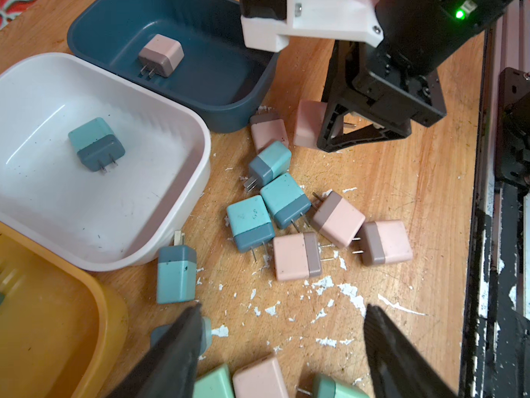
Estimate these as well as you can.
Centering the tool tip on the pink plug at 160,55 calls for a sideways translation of 16.1 centimetres left.
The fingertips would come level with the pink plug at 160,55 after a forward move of 31.2 centimetres.
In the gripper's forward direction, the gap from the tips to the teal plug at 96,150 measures 20.2 centimetres.
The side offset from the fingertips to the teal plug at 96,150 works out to 20.4 centimetres left.
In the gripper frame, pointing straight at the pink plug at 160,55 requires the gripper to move up.
